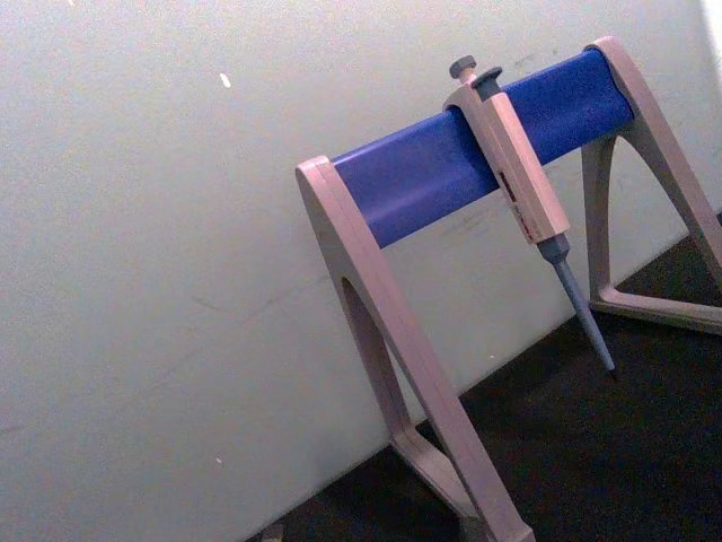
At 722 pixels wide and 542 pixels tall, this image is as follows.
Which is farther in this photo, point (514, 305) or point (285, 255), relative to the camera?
point (514, 305)

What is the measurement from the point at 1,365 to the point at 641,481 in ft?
1.629

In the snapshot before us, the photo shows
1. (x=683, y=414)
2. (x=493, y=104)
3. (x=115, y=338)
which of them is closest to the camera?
(x=493, y=104)

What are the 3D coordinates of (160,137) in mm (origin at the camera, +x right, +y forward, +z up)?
(-174, 381, 110)

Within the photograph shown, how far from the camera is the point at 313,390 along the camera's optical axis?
0.450 m

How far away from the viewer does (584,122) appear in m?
0.324

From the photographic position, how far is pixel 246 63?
1.306 feet

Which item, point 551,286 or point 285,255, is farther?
point 551,286

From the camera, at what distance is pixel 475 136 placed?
0.968 feet

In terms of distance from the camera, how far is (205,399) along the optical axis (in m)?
0.416

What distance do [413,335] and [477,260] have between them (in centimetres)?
24.0

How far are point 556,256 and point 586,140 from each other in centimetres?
10.7

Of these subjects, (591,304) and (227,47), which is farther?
(591,304)

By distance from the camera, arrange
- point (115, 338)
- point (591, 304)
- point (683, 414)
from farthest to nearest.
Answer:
point (591, 304)
point (115, 338)
point (683, 414)

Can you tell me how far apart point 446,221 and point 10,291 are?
0.401 meters

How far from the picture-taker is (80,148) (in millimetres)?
363

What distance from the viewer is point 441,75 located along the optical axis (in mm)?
466

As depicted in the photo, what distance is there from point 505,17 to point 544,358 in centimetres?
37.4

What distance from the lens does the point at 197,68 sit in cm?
38.5

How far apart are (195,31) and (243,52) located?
0.042m

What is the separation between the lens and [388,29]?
0.439 m

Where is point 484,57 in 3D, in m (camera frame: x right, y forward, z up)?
(0.133, 0.483, 0.226)

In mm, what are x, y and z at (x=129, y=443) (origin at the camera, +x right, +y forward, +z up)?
(-211, 398, -162)
